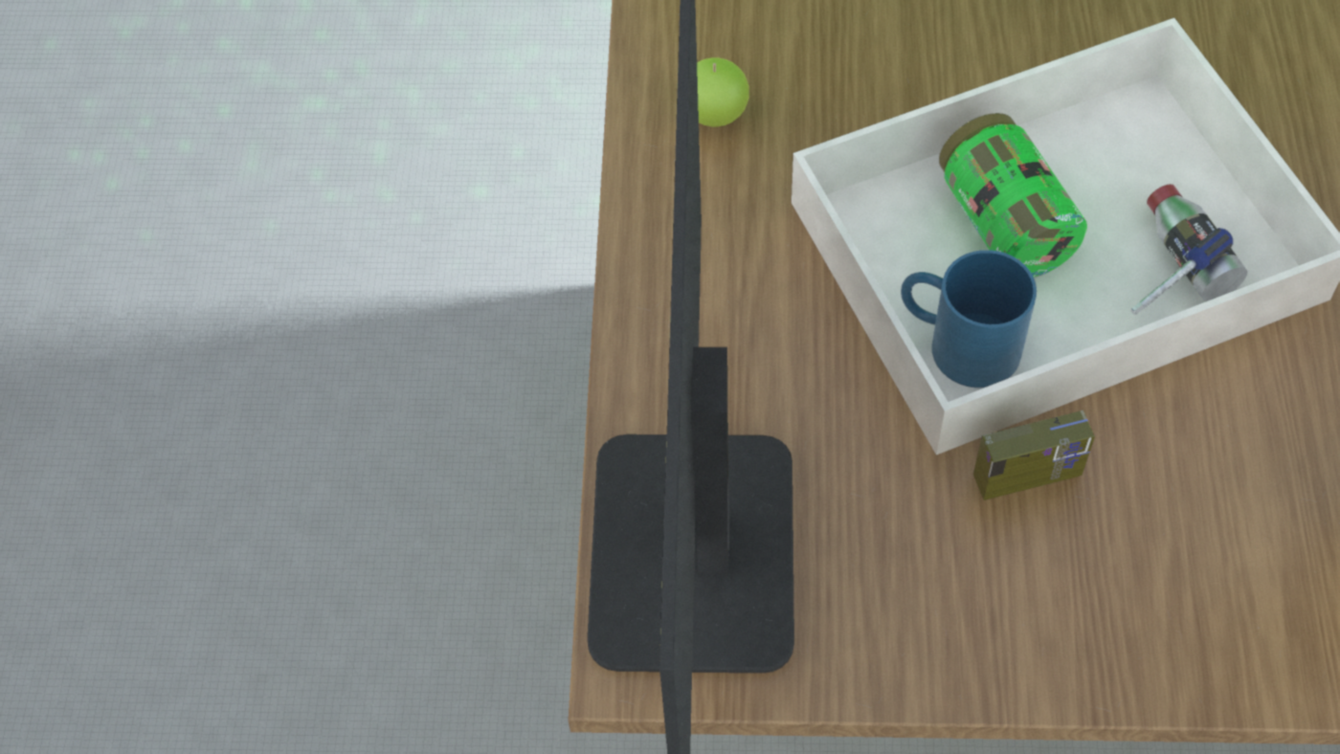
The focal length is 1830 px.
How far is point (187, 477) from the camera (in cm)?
243.1
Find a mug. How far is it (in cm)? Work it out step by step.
Pixel: (981, 300)
Endpoints: (957, 260), (1002, 381)
Apparent span = √((1002 − 957)² + (381 − 260)²) = 129 px
True span ≈ 11.5 cm
Depth = focal length × true span ÷ apparent span = 1830 × 11.5 ÷ 129 = 163.1 cm
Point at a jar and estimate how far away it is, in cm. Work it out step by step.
Pixel: (1012, 193)
Endpoints: (963, 126), (1058, 265)
Apparent span = √((1058 − 963)² + (265 − 126)²) = 168 px
True span ≈ 15.4 cm
Depth = focal length × true span ÷ apparent span = 1830 × 15.4 ÷ 168 = 167.8 cm
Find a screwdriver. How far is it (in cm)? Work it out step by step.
Pixel: (1195, 260)
Endpoints: (1132, 312), (1229, 232)
Apparent span = √((1229 − 1132)² + (312 − 232)²) = 126 px
True span ≈ 11.4 cm
Depth = focal length × true span ÷ apparent span = 1830 × 11.4 ÷ 126 = 165.6 cm
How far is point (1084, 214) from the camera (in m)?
1.719
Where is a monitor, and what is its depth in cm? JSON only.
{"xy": [696, 485], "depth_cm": 139.1}
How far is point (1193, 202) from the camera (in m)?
1.676
